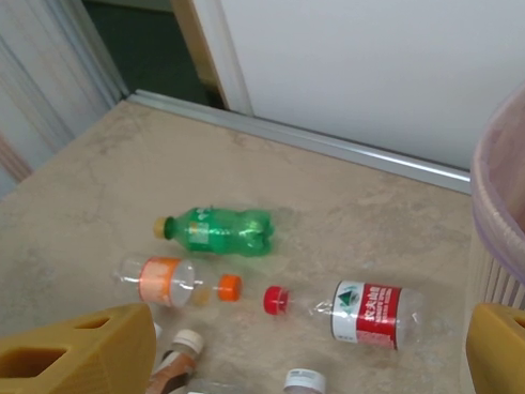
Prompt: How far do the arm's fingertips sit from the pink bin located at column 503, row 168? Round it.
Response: Around 9 in to the pink bin located at column 503, row 168.

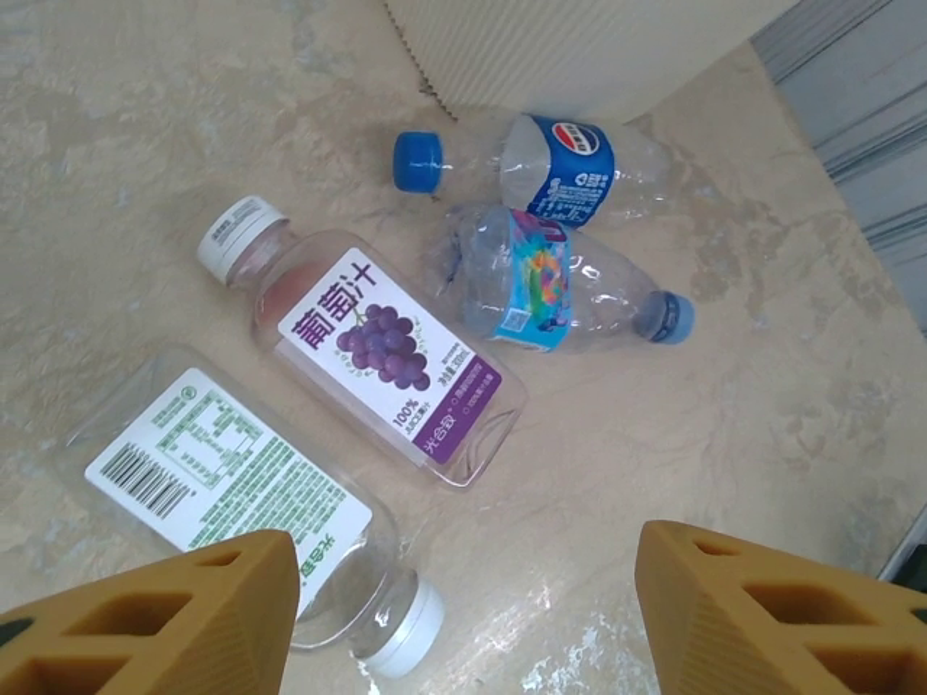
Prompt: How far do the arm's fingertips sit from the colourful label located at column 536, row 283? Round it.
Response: Around 8 in to the colourful label located at column 536, row 283.

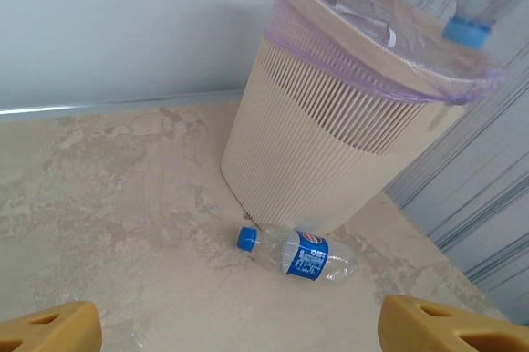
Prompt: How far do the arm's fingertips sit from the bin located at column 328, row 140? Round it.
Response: Around 13 in to the bin located at column 328, row 140.

